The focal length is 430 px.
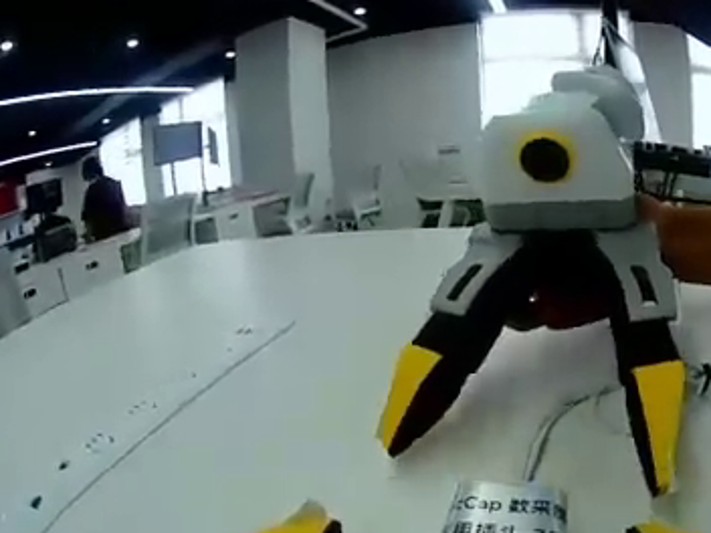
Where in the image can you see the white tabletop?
[102, 493]

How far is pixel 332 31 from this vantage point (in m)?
4.82

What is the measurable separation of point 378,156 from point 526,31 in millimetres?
2409

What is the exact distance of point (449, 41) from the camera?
4594 millimetres

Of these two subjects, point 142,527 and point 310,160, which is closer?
point 142,527

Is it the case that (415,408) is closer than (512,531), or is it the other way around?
(512,531)

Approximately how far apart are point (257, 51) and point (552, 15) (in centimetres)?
329.0

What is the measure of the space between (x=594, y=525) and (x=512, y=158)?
171 millimetres

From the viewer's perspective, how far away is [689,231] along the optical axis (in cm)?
24.1

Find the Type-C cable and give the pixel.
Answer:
(554,422)

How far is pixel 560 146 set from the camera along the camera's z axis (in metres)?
0.18

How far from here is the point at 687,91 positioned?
321.2 centimetres

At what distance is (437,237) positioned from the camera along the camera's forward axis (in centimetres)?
70.0

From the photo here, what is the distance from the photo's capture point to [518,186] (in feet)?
0.65

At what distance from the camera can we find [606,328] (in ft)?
0.92

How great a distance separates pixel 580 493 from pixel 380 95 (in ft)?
18.18

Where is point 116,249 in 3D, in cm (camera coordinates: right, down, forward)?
(-145.5, -14.5, 226.6)

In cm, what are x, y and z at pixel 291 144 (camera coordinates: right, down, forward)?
(-70.6, -126.3, 430.5)

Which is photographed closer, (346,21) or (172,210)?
(172,210)
